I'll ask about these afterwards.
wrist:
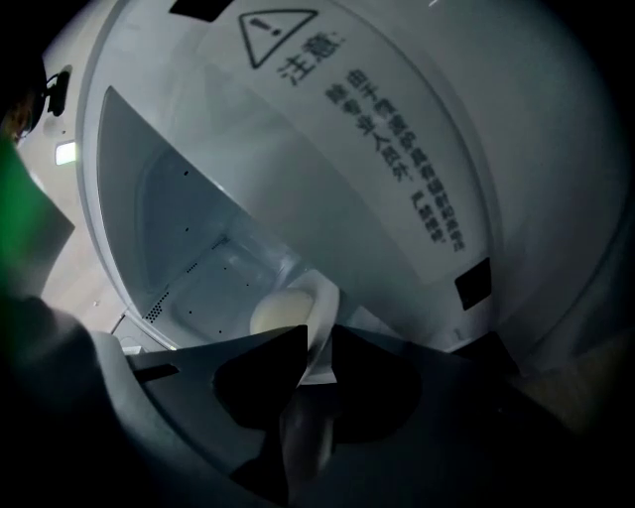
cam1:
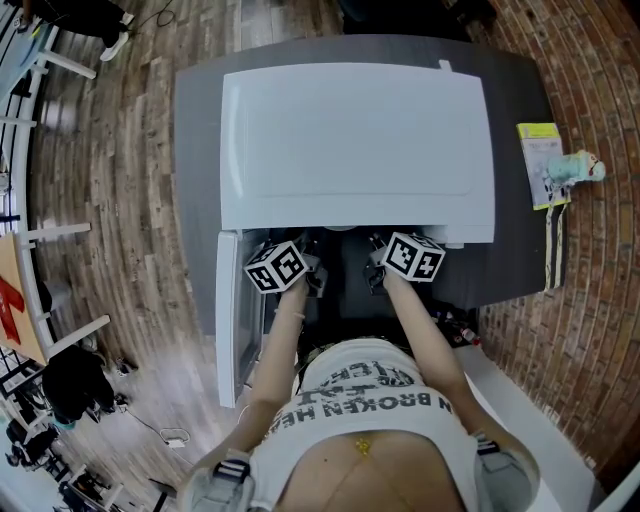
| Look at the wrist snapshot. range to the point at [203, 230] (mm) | 236 |
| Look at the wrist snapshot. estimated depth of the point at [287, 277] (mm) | 310 |
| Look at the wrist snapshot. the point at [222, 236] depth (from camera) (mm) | 322 |
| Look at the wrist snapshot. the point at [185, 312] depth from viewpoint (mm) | 196 |
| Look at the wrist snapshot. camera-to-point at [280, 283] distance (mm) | 327 |
